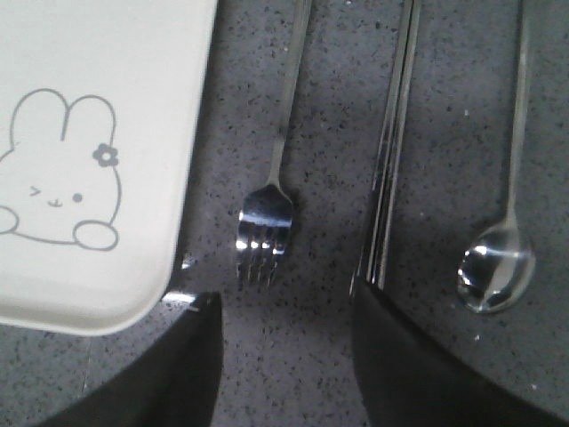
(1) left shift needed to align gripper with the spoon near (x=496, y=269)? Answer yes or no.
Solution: No.
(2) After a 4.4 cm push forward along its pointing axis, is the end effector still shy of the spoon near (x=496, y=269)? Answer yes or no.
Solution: Yes.
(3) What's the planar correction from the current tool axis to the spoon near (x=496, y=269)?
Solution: Right by 10.3 cm, down by 3.7 cm.
